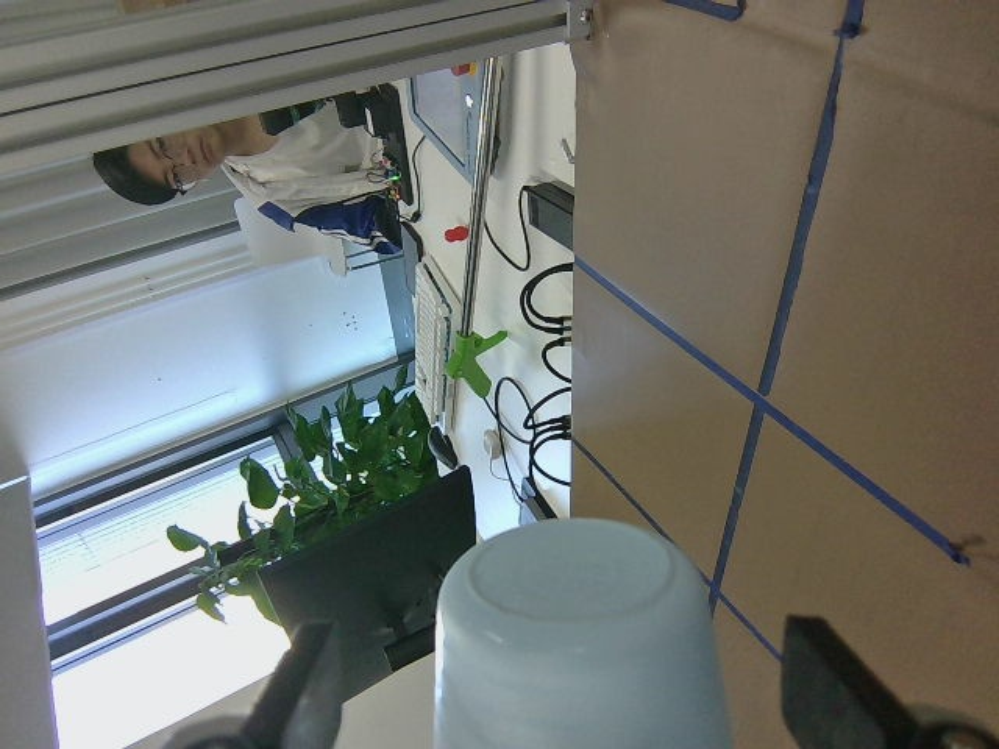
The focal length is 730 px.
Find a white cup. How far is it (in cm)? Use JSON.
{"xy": [578, 640], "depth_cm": 13.7}
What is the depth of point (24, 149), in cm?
38.1
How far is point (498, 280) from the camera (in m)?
1.04
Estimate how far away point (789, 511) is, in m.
0.55
